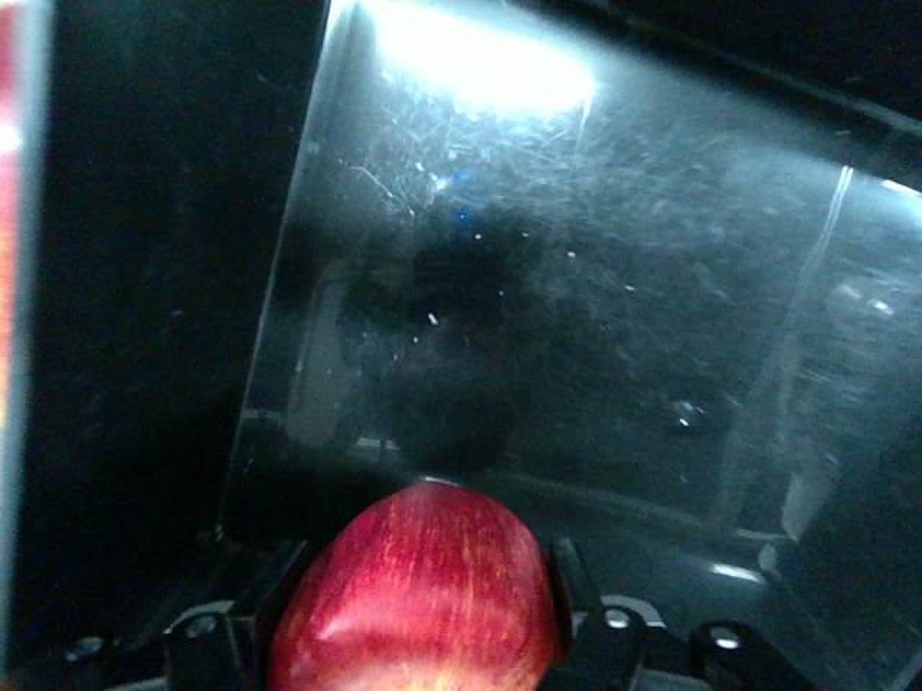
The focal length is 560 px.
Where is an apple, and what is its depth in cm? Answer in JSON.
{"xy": [427, 598], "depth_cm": 11.3}
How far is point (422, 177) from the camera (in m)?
0.175
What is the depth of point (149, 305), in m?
0.122
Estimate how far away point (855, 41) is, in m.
0.135
